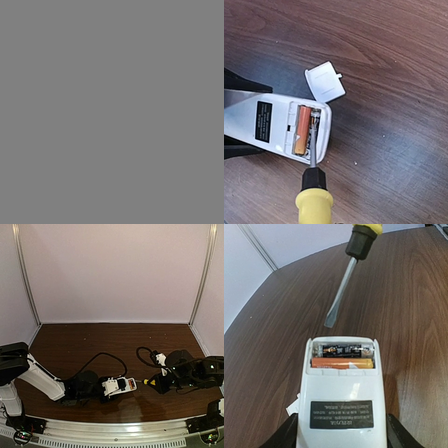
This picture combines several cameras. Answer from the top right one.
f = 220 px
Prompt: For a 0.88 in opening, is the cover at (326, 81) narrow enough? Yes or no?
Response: No.

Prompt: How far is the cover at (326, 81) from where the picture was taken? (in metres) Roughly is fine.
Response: 0.26 m.

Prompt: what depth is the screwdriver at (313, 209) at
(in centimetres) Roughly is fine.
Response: 9 cm.

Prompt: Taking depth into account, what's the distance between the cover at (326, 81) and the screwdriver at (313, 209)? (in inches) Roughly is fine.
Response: 8 in.

